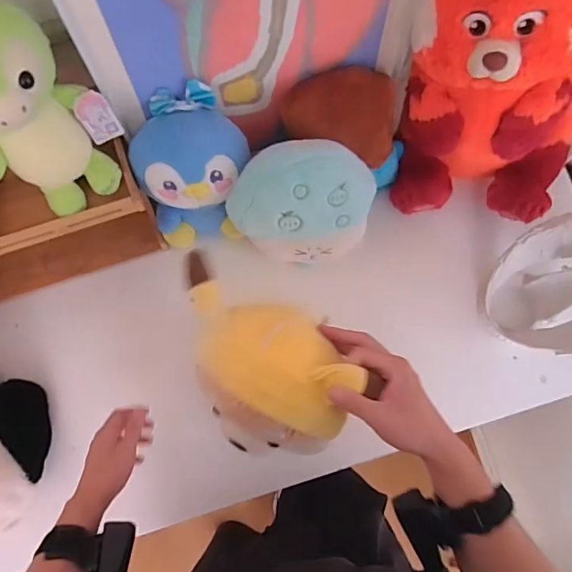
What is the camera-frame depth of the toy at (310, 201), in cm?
63.8
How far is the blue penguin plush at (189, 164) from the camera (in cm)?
64.6
